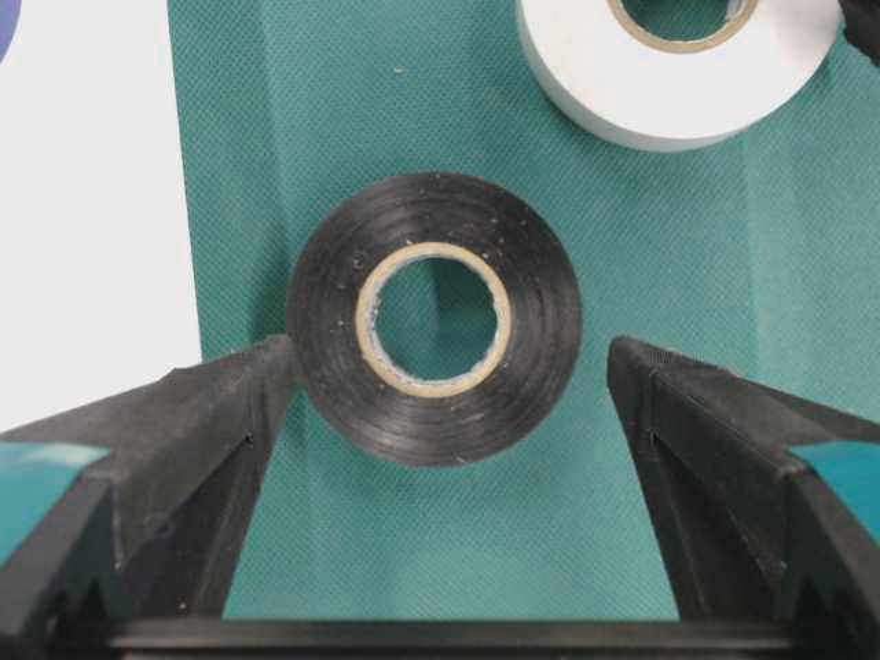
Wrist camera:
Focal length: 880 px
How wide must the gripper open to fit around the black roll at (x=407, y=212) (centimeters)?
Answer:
6.9 cm
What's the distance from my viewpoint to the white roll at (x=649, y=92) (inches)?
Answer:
8.0 in
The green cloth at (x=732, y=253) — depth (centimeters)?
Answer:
22.1 cm
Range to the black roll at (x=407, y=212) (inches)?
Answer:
8.1 in
